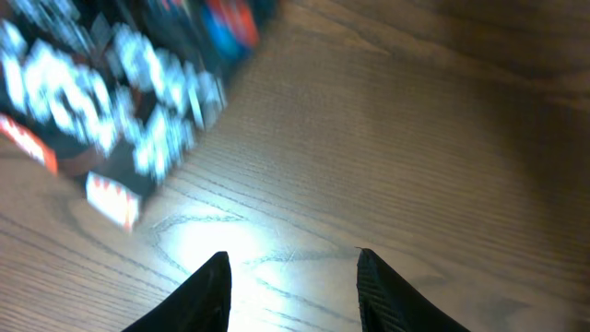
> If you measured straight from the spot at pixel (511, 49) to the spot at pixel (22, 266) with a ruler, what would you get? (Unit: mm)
504 mm
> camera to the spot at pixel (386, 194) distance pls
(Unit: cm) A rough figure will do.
27 cm
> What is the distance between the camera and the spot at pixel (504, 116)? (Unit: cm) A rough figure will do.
26 cm
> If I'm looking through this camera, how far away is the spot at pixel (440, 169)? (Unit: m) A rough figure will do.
0.27 m
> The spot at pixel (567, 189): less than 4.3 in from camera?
No
